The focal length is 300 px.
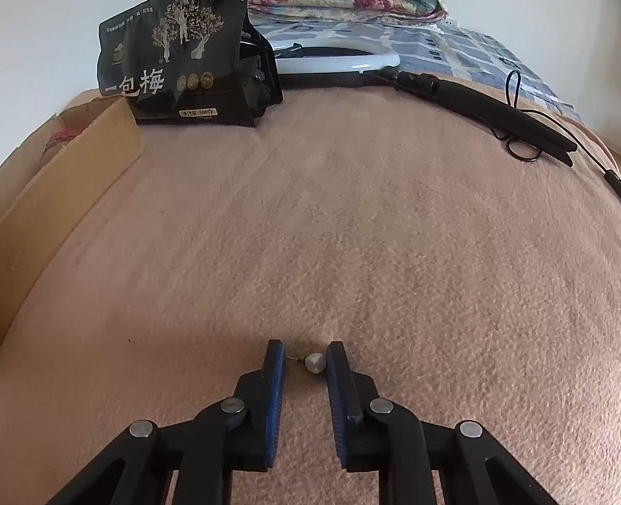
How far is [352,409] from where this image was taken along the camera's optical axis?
75mm

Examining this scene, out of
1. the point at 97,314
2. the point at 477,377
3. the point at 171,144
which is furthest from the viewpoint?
the point at 171,144

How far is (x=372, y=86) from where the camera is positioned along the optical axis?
303 millimetres

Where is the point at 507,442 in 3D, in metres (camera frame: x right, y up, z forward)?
(0.086, -0.079, 0.087)

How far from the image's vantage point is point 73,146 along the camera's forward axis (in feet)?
0.530

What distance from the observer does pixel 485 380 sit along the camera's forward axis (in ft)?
0.351

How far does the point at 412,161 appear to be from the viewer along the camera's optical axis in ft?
0.675

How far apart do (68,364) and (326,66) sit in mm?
347

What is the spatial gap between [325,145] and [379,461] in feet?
0.692

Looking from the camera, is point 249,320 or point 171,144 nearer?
point 249,320

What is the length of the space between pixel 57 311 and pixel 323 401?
174 millimetres

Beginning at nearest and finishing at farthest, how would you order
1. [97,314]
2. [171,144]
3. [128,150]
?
[97,314] < [128,150] < [171,144]

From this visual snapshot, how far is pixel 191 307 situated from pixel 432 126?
0.247 meters

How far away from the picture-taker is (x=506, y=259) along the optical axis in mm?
146

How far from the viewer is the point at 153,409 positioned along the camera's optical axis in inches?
4.20

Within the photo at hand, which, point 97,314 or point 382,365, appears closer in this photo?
point 382,365

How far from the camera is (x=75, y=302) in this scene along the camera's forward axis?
143 millimetres

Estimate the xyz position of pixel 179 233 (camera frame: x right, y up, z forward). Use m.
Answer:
(-0.081, 0.012, 0.172)

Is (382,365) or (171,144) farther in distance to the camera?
(171,144)

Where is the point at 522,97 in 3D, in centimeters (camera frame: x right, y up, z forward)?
(30.7, 22.9, 30.7)

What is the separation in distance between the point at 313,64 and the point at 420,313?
280 millimetres

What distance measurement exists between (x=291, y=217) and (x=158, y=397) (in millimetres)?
121

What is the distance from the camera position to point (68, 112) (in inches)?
9.33
